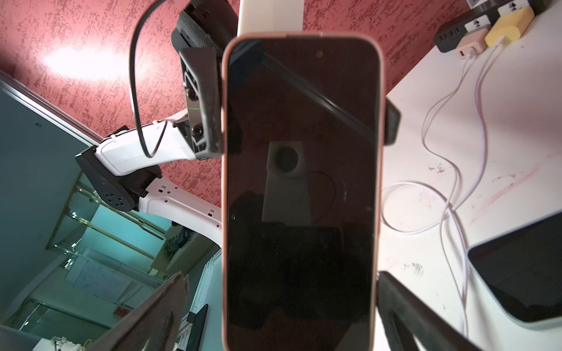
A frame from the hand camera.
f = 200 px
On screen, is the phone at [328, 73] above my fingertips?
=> Yes.
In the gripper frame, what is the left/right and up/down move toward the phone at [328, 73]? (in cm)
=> Move 2.1 cm to the right and 8.5 cm up.
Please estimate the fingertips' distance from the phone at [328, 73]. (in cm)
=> It measures 9.2 cm.
